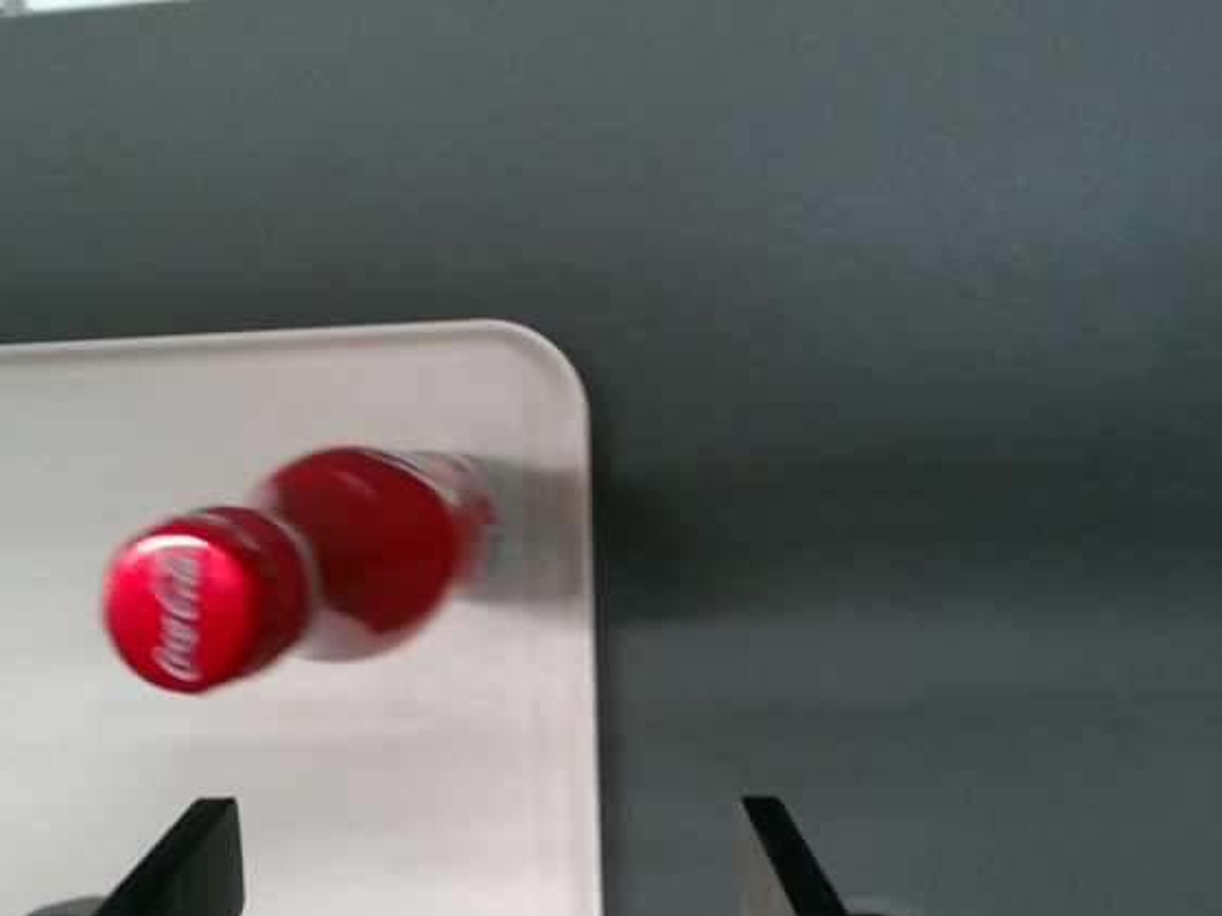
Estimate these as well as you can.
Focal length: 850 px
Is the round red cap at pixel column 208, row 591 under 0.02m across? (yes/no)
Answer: No
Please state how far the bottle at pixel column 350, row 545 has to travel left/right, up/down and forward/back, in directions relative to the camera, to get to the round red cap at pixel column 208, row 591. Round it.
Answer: 0.01m left, then 0.01m down, then 0.04m back
